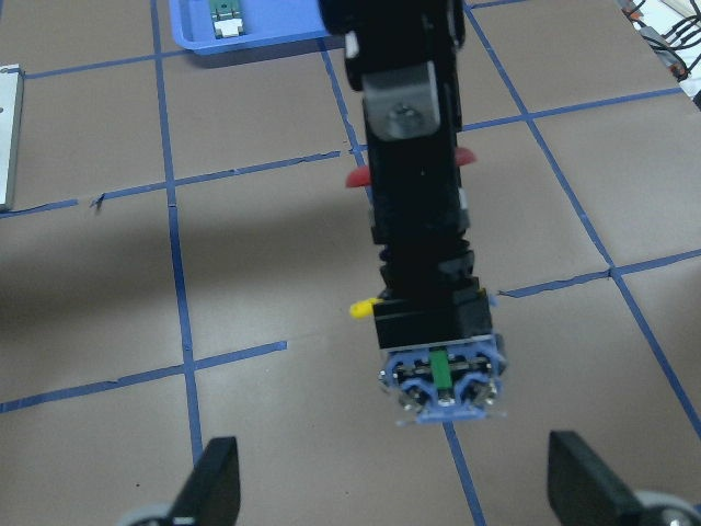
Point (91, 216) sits 61.1 centimetres from the camera.
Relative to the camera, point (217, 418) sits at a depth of 49.7 centimetres.
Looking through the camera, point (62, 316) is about 54.9 centimetres away.
